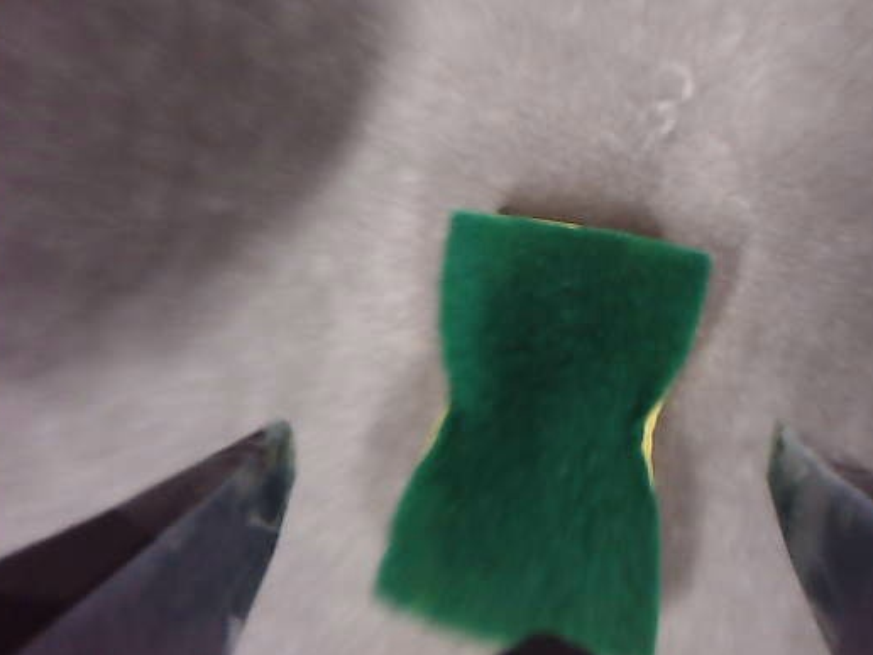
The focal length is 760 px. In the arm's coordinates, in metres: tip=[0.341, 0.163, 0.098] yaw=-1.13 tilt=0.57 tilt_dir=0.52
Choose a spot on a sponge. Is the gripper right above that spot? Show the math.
Sponge: pixel (525, 525)
Going straight down, the gripper lands at: (540, 443)
Error right in the image ≈ -0.004 m
Error up in the image ≈ -0.019 m
Image right, in the arm's axes = (cos(yaw), sin(yaw)) = (cos(-1.13), sin(-1.13)) = (0.427, -0.904)
Image up, in the arm's axes = (-sin(yaw), cos(yaw)) = (0.904, 0.427)
Move = error right × image right + error up × image up = -0.004 × (0.427, -0.904) + (-0.019) × (0.904, 0.427) = (-0.019, -0.004) m
New position = tip + move = (0.341, 0.163) + (-0.019, -0.004) = (0.322, 0.159) m
Distance to move = √((-0.019)² + (-0.004)²) = 0.019 m
Lined up (within 0.02 m)? 0.019 < 0.02, so yes
